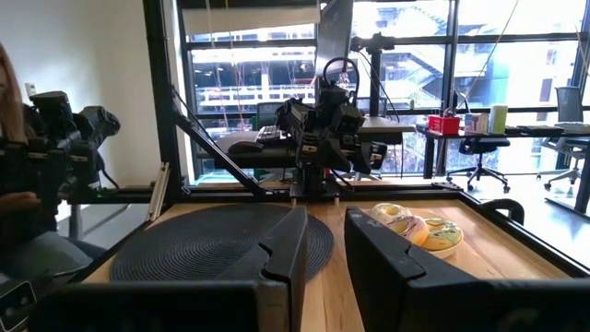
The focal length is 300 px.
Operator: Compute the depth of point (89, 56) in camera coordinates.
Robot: I'd say 277 cm.
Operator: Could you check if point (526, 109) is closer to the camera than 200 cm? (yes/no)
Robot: no
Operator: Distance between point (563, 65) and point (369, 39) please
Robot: Somewhere around 322 cm.
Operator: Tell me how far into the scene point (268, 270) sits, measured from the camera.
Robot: Looks like 6 cm.
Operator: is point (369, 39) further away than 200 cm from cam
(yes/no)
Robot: no
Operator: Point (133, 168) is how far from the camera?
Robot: Somewhere near 317 cm.
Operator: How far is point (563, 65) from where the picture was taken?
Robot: Close to 331 cm.
